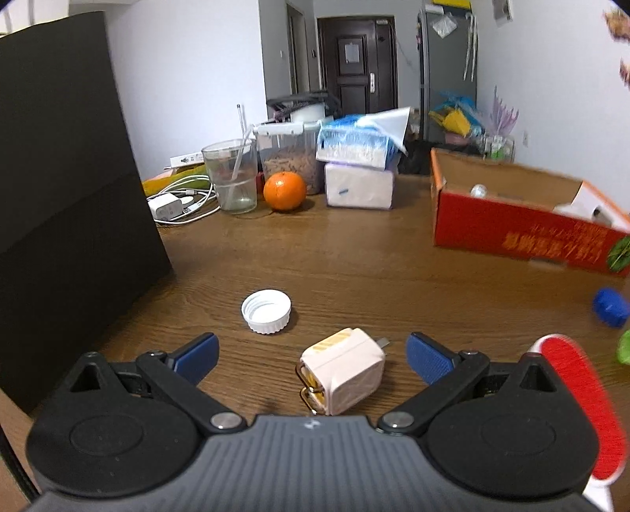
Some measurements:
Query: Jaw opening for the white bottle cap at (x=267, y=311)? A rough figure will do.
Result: 42 mm, roughly.
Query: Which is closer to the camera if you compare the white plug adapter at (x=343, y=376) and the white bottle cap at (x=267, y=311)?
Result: The white plug adapter is closest.
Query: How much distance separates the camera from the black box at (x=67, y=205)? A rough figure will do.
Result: 188 mm or so.
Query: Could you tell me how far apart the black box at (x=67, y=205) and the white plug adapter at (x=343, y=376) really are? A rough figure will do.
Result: It's about 261 mm.
